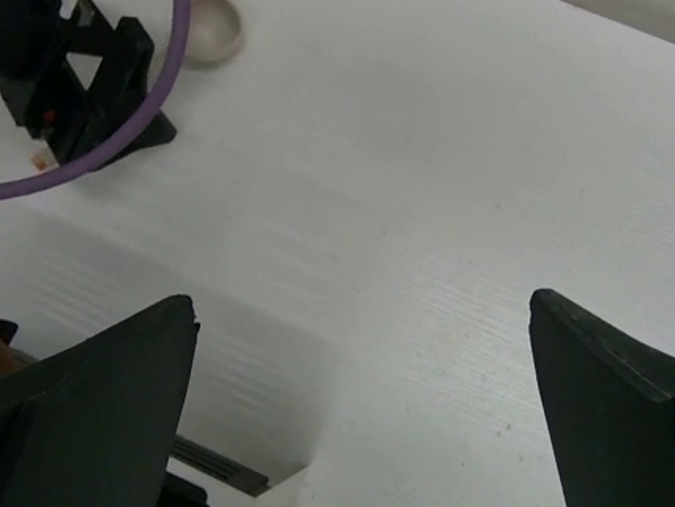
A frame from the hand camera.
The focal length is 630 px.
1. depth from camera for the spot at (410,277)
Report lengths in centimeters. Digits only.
39.8
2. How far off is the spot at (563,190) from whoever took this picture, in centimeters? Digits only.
39.9
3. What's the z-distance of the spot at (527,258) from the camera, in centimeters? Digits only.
39.2
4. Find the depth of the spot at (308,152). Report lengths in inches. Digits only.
16.7
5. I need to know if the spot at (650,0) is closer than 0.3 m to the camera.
no
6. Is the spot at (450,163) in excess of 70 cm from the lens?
no
